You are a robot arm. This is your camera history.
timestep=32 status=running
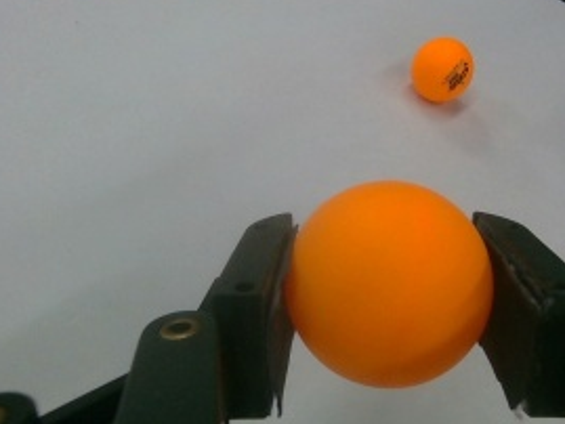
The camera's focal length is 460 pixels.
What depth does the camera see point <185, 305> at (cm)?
The distance from the camera to point <185, 305> is 19.5 cm.
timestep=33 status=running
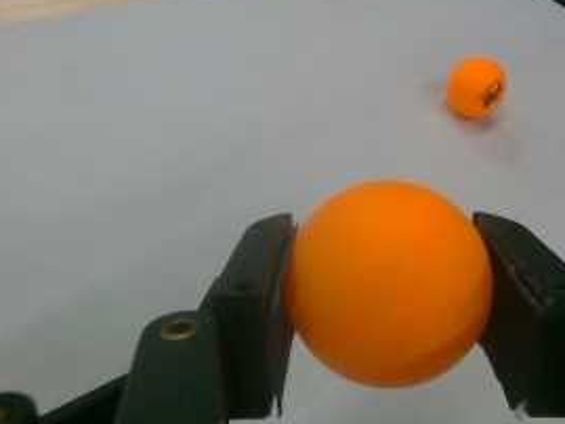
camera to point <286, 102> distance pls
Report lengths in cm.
Point <286, 102> sits 30.4 cm from the camera.
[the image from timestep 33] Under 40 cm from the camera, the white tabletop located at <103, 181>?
Yes.
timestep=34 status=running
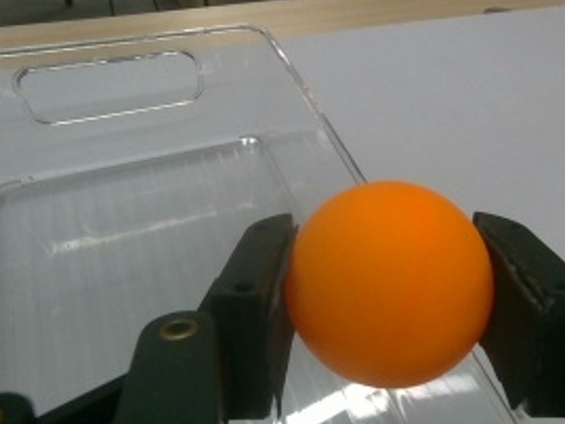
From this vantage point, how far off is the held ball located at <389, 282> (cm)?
Measured from the camera, the held ball located at <389, 282> is 6.5 cm away.
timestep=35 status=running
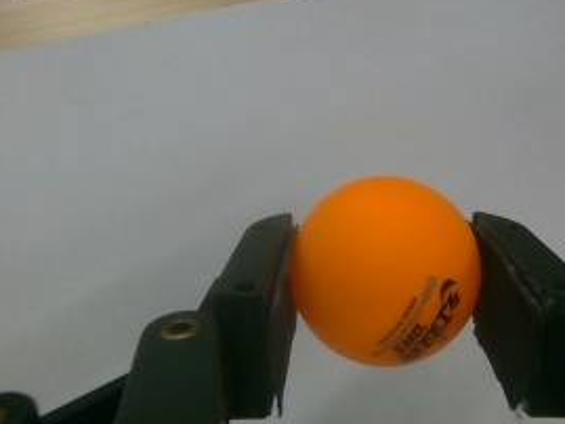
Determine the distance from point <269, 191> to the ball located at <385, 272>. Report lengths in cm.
A string stretched from point <269, 191> to the ball located at <385, 272> would measure 16.7 cm.
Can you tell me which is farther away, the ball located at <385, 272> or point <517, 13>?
Of the ball located at <385, 272> and point <517, 13>, the camera is farther from point <517, 13>.
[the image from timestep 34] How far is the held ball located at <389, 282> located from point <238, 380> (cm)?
The held ball located at <389, 282> and point <238, 380> sit about 3.0 cm from each other.
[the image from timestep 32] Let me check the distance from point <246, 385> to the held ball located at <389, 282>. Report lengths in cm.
From point <246, 385> to the held ball located at <389, 282> it is 3.0 cm.
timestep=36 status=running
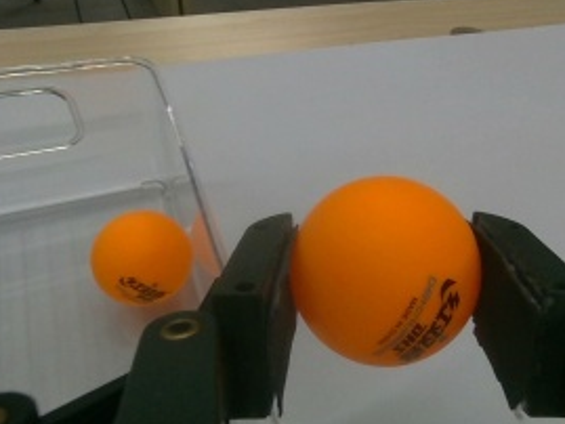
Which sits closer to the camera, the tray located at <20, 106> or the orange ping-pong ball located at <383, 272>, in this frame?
From the camera's viewpoint, the closer of the tray located at <20, 106> and the orange ping-pong ball located at <383, 272> is the orange ping-pong ball.
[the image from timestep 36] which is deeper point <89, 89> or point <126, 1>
Of point <89, 89> and point <126, 1>, the one with the larger depth is point <126, 1>.
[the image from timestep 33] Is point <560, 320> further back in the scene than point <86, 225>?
No.
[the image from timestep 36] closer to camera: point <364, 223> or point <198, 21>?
When point <364, 223> and point <198, 21> are compared by distance to the camera, the closer is point <364, 223>.
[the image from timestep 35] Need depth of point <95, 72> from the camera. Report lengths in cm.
The distance from the camera to point <95, 72> is 27.7 cm.
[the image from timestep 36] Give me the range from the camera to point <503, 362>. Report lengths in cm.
The camera is separated from point <503, 362> by 7.4 cm.
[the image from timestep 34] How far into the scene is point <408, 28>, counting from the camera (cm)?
The distance between the lens and point <408, 28> is 39.9 cm.
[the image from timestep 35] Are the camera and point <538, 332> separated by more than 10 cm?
No.
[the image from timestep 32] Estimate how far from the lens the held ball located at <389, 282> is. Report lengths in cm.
The distance from the camera to the held ball located at <389, 282> is 6.2 cm.
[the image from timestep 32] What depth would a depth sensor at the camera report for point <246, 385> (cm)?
The camera sees point <246, 385> at a depth of 7.5 cm.
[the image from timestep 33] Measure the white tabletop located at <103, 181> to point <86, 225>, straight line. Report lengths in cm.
Going straight from the white tabletop located at <103, 181> to point <86, 225> covers 2.9 cm.
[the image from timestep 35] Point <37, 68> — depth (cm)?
Along the camera's viewing axis, point <37, 68> is 27.6 cm out.
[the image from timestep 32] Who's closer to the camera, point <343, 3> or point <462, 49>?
Depth-wise, of point <343, 3> and point <462, 49>, the nearer is point <462, 49>.
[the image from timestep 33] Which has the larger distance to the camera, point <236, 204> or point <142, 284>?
Of point <236, 204> and point <142, 284>, the one sitting further away is point <236, 204>.
